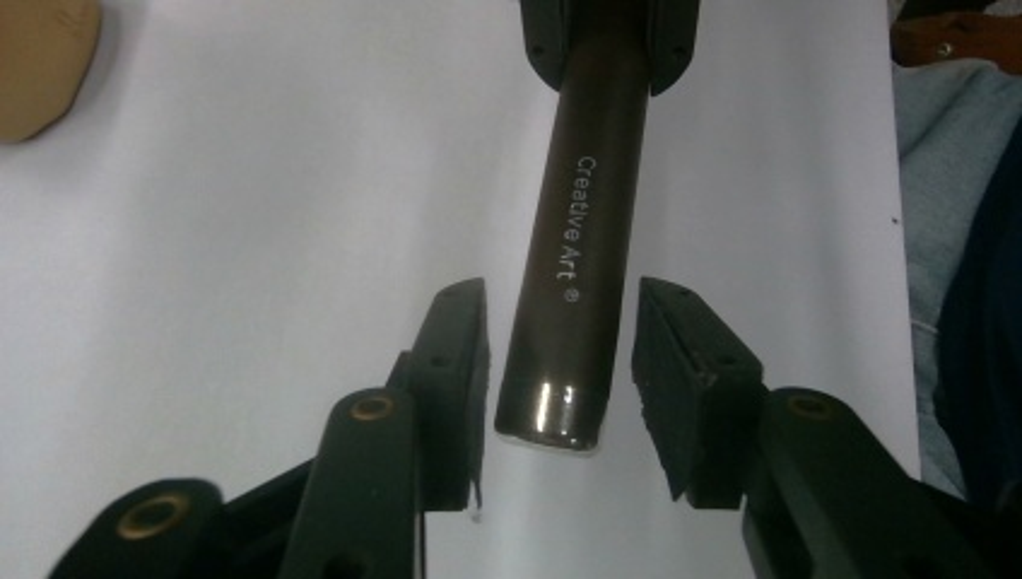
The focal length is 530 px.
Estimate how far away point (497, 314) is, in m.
0.166
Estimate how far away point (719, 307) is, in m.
0.162
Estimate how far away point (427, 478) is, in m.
0.076
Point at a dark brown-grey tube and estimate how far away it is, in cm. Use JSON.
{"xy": [555, 392], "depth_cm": 8.9}
